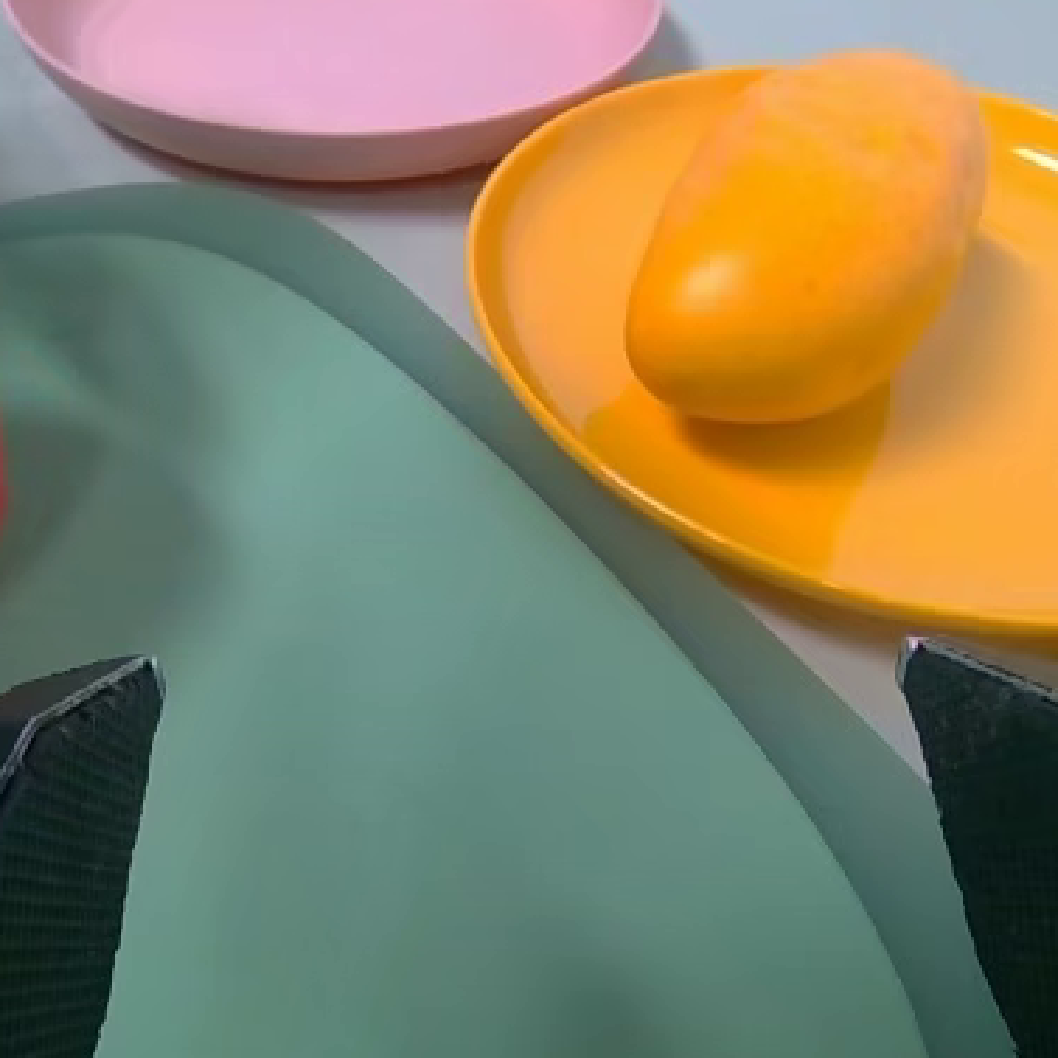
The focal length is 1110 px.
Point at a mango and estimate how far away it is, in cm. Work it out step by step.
Position in the image: (818, 220)
Opposite edges: (674, 185), (948, 294)
Size in the image = √((948 - 674)² + (294 - 185)²) = 295 px
True size ≈ 5.6 cm
Distance from the camera = focal length · true size / size in the image = 1110 · 5.6 / 295 = 21.1 cm
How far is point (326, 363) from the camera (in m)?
0.245
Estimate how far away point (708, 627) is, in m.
0.202
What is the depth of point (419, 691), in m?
0.193
